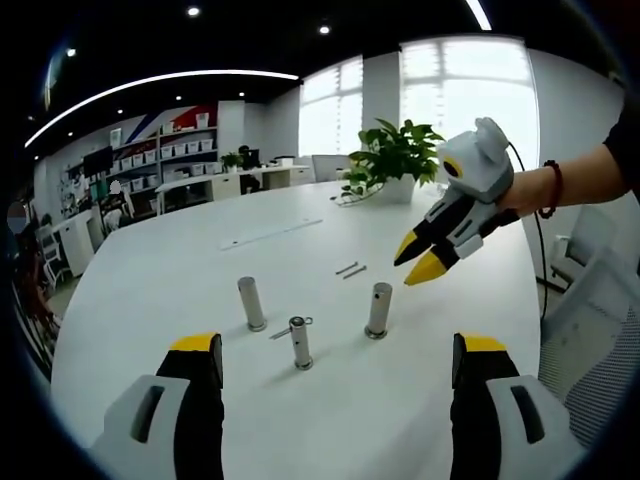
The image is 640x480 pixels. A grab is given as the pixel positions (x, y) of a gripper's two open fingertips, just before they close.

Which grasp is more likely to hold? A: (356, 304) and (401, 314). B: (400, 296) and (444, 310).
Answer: A

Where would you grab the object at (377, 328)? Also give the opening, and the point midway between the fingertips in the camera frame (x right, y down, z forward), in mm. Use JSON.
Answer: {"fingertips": [[362, 303], [395, 317]], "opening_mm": 41, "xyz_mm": [49, 70, 213]}

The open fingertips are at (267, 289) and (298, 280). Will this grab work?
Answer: No

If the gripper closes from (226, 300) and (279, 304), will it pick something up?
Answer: Yes

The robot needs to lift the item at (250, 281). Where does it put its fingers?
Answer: [[234, 307], [268, 299]]

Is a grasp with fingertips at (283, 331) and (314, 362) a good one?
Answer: Yes

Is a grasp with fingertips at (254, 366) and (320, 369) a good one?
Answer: No

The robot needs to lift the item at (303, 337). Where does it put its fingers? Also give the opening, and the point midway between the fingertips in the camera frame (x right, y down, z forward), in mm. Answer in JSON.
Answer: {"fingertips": [[279, 336], [325, 351]], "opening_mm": 46, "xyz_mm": [-28, 89, 172]}

